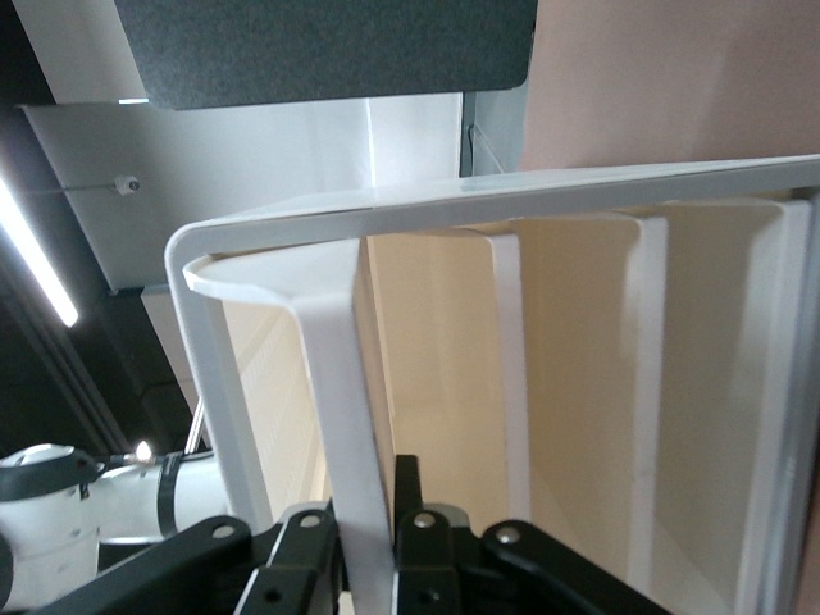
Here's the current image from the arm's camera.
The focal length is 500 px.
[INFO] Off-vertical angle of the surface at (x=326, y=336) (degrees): 3 deg
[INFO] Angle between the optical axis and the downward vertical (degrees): 86 deg
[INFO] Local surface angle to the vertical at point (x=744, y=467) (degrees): 83 deg
